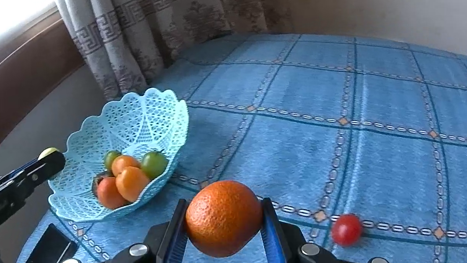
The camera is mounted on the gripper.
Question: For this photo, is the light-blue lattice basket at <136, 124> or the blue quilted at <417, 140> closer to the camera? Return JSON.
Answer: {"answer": "blue quilted"}

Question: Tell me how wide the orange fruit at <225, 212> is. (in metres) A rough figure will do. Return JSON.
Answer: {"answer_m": 0.04}

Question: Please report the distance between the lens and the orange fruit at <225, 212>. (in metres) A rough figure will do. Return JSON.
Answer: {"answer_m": 0.10}

